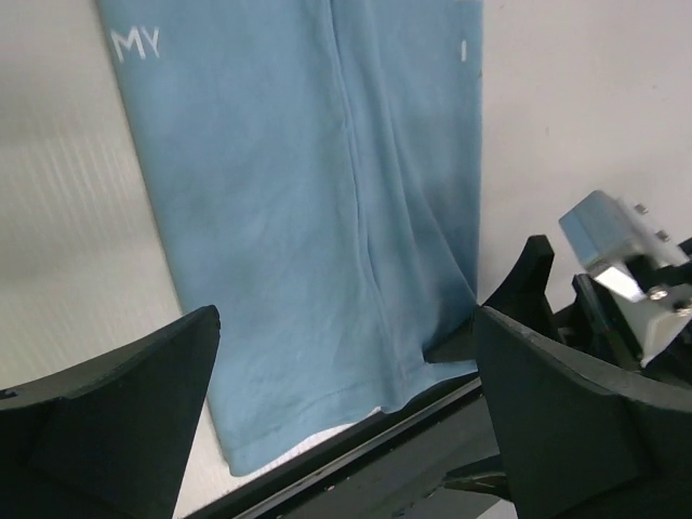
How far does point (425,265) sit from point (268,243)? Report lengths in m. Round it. The distance is about 0.12 metres.
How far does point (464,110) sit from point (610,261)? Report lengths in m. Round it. The distance is about 0.15 metres.
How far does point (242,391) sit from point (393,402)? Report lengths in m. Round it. The distance is about 0.12 metres.
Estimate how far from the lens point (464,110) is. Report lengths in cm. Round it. 28 centimetres from the camera.
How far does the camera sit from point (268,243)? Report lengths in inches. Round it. I'd estimate 9 inches.
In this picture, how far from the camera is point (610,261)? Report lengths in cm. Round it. Close to 17 centimetres.
